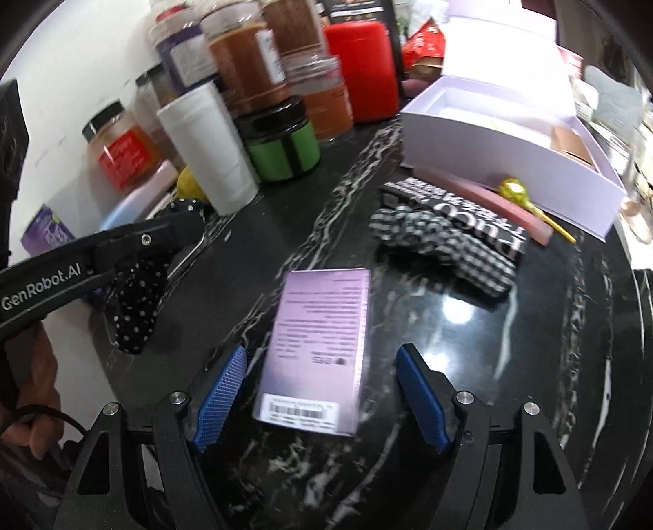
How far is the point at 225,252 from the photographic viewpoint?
205mm

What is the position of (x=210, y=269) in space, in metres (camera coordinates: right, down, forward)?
(-0.094, -0.008, 0.199)

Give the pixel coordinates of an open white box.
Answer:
(510, 155)

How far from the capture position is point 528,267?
5.07 inches

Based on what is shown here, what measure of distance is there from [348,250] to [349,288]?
45 mm

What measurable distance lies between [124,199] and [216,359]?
217mm

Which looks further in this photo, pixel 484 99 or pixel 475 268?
pixel 484 99

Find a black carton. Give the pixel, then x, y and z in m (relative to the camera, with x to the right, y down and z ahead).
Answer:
(461, 208), at (0.095, -0.047, 0.147)

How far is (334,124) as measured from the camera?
0.816 feet

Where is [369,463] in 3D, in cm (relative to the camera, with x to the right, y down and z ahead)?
(2.4, 8.9, 9.5)

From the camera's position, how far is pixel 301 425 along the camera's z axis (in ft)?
0.331

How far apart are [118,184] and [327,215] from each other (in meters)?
0.240

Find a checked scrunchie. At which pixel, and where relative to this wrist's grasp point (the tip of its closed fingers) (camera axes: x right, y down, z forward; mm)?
[445,249], offset (68, -53, -2)

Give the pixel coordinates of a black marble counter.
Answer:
[551, 326]

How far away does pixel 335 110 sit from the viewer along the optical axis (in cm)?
23.6

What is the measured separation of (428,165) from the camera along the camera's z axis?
0.197 metres

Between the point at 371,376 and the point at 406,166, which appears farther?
the point at 406,166

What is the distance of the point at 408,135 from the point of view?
0.611ft

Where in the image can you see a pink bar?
(490, 200)

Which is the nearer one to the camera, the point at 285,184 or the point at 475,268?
the point at 475,268

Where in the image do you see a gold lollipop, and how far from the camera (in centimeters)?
(514, 190), 14.2 centimeters

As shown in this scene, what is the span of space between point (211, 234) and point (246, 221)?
39 mm

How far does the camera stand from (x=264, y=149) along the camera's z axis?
21.4 centimetres
